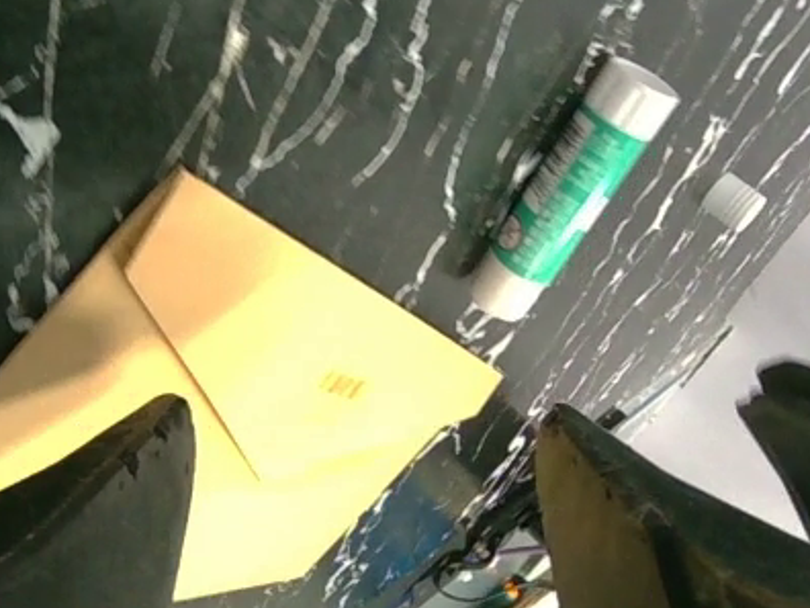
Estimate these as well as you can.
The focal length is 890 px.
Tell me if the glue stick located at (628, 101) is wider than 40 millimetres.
no

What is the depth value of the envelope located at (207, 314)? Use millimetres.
approx. 164 millimetres

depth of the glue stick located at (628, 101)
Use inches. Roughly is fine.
approx. 8 inches

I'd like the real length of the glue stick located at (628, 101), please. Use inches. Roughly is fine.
approx. 3 inches

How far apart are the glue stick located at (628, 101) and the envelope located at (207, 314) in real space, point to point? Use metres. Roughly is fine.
approx. 0.12 metres

